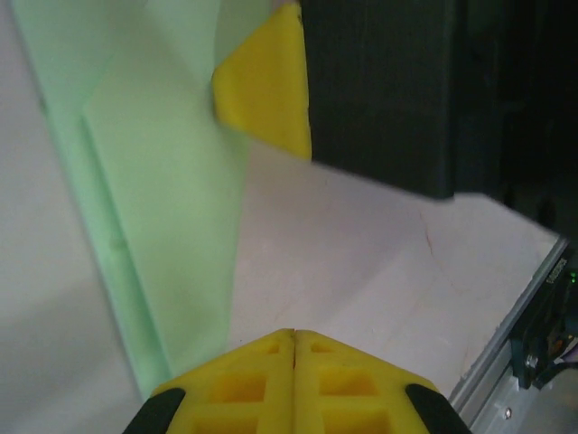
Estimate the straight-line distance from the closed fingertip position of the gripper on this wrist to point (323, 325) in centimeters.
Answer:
6.0

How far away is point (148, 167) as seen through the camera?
98mm

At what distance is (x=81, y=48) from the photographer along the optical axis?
85 mm

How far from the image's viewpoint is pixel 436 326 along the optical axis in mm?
214

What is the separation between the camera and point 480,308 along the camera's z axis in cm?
25.3

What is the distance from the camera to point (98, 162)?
9.0cm

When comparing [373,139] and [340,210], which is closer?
[373,139]

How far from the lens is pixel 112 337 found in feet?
0.320

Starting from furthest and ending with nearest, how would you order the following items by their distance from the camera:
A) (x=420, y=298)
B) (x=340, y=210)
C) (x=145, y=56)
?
(x=420, y=298) > (x=340, y=210) > (x=145, y=56)

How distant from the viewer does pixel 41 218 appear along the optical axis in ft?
0.276

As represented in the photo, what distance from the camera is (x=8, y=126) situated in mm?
78

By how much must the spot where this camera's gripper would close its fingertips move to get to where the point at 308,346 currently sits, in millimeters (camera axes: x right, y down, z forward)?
(3, -5, -13)

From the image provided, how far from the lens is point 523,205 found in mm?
80

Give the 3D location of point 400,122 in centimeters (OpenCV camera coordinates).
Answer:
(2.4, -2.0, 7.5)

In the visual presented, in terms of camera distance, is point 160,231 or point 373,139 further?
point 160,231

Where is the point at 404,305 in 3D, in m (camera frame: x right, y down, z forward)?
(0.061, 0.047, 0.189)

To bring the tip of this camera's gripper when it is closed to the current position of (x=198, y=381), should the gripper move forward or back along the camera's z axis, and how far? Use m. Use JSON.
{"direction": "back", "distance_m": 0.027}

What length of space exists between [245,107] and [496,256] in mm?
238

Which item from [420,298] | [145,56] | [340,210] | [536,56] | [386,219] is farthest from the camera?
[420,298]

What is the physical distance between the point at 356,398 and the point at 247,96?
0.074 m

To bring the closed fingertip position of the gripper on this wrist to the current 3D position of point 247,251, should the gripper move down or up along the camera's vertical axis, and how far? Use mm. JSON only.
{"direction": "up", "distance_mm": 23}

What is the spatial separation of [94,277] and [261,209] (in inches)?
2.16

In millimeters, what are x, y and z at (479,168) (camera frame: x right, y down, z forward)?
(44, -11, 83)

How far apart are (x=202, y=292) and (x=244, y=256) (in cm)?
1.8

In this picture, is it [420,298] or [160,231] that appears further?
[420,298]
